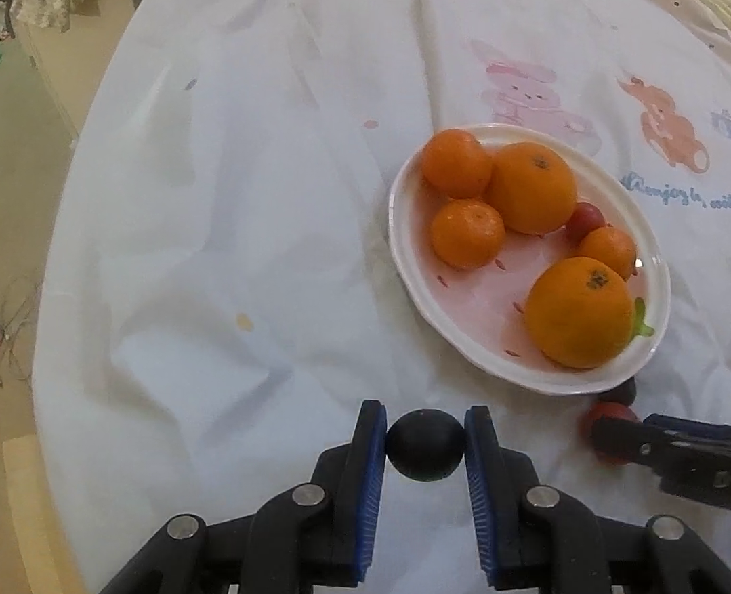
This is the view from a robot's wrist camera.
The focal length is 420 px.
**Camera distance of the spot at pixel 463,322? No need to be exact. Say it as you would aloud.**
twenty-two centimetres

**I want to know how far the spot at pixel 461,87 is from the camera. No need to be exact. Say it as you would aloud.**
thirty-one centimetres

**I want the one farther from the camera, the spot at pixel 423,515 or the spot at pixel 205,48.**
the spot at pixel 205,48

**How long would a straight line from the spot at pixel 645,508 to the spot at pixel 461,87 be? No need to be exact. Say it as you would aloud.**
thirty-four centimetres

**If I'm looking through this camera, how far away is the spot at pixel 498,388? No need to be exact. Say it as you would aloud.**
twenty-one centimetres

**From the viewpoint of this shot, is the spot at pixel 645,508 under 30 centimetres away? Reply YES or NO.**
YES

**The spot at pixel 597,314 — depth? No need to be exact. Say it as you would aloud.**
nineteen centimetres

